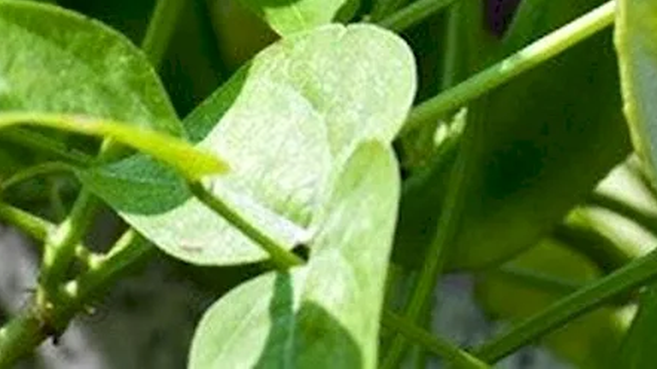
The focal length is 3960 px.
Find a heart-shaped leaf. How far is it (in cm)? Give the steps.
Location: (271, 142)
Edges: (143, 234), (405, 46)
Size in pixels = sqrt((405 - 143)^2 + (234 - 46)^2) = 322 px
Real size: about 3.2 cm
Depth = focal length * real size / size in pixels = 3960 * 3.2 / 322 = 39.4 cm
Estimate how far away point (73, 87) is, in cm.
39.8
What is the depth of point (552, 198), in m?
0.484
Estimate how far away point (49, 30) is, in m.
0.398
